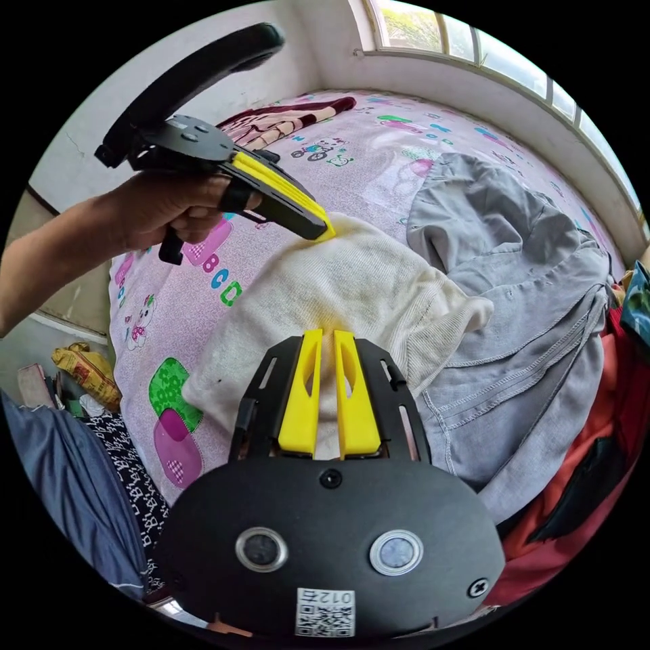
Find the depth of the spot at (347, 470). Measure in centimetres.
5 centimetres
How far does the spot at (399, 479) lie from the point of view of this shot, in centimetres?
4 centimetres
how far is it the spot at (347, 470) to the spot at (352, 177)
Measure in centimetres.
55 centimetres
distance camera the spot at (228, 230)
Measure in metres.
0.40 metres
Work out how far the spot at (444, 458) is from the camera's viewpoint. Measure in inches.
8 inches
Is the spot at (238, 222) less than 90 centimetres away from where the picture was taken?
yep
